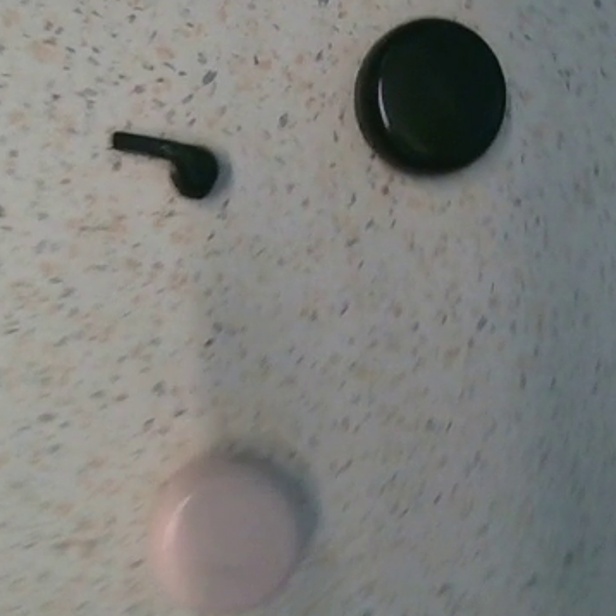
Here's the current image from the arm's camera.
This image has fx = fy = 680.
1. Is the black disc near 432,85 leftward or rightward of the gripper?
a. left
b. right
b
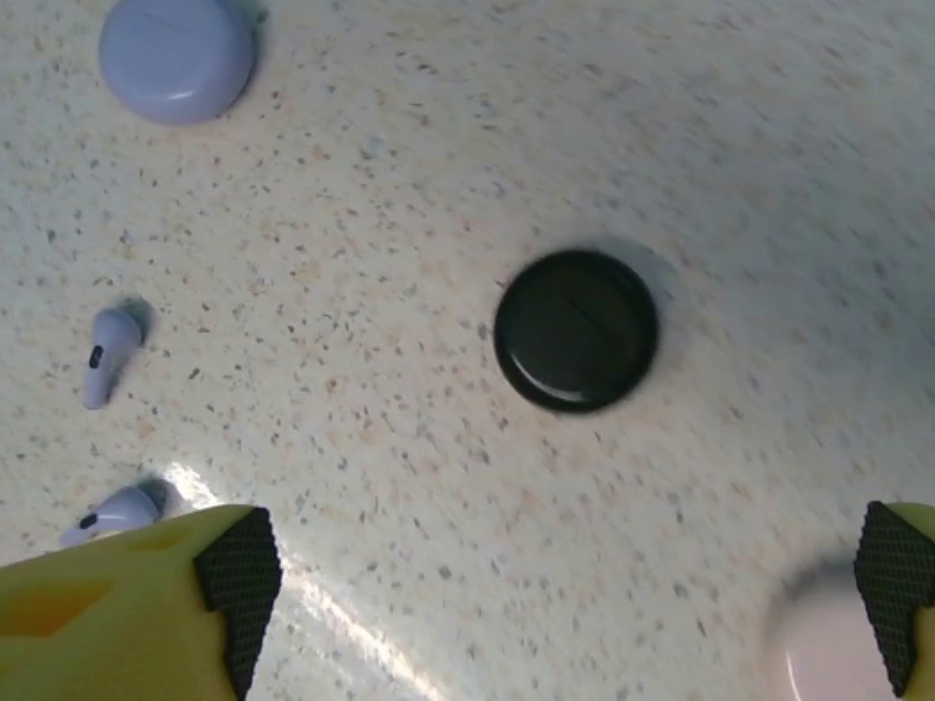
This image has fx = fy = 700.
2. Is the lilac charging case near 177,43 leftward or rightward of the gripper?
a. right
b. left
b
